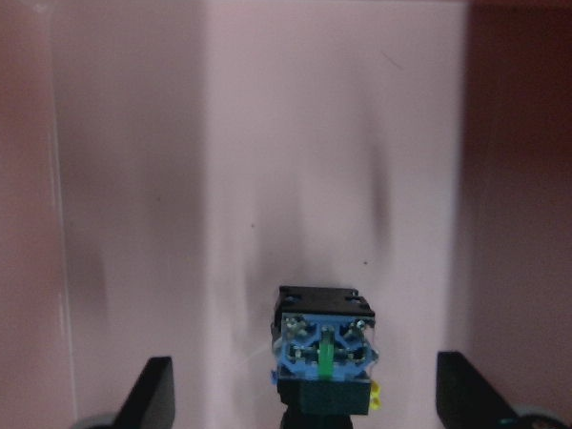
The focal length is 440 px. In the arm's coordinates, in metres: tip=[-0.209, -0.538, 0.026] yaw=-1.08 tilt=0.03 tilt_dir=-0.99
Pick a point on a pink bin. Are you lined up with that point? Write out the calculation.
Pink bin: pixel (18, 214)
Spot straight below the gripper: (301, 364)
Gap right in the picture: about -0.095 m
Gap up in the picture: about 0.058 m
Picture right, in the arm's axes = (cos(yaw), sin(yaw)) = (cos(-1.08), sin(-1.08)) = (0.471, -0.882)
Picture up, in the arm's axes = (-sin(yaw), cos(yaw)) = (0.882, 0.471)
Move = gap right * picture right + gap up * picture up = -0.095 * (0.471, -0.882) + 0.058 * (0.882, 0.471) = (0.006, 0.111) m
Target = tip + move = (-0.209, -0.538) + (0.006, 0.111) = (-0.203, -0.427) m
Distance to move = sqrt(0.006^2 + 0.111^2) = 0.111 m
Lined up (within 0.02 m)? 0.111 >= 0.02, so no
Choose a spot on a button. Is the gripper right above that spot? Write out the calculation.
Button: pixel (325, 352)
Spot straight below the gripper: (301, 364)
Gap right in the picture: about 0.006 m
Gap up in the picture: about 0.008 m
Picture right, in the arm's axes = (cos(yaw), sin(yaw)) = (cos(-1.08), sin(-1.08)) = (0.471, -0.882)
Picture up, in the arm's axes = (-sin(yaw), cos(yaw)) = (0.882, 0.471)
Move = gap right * picture right + gap up * picture up = 0.006 * (0.471, -0.882) + 0.008 * (0.882, 0.471) = (0.010, -0.002) m
Target = tip + move = (-0.209, -0.538) + (0.010, -0.002) = (-0.199, -0.540) m
Distance to move = sqrt(0.010^2 + (-0.002)^2) = 0.010 m
Lined up (within 0.02 m)? 0.010 < 0.02, so yes
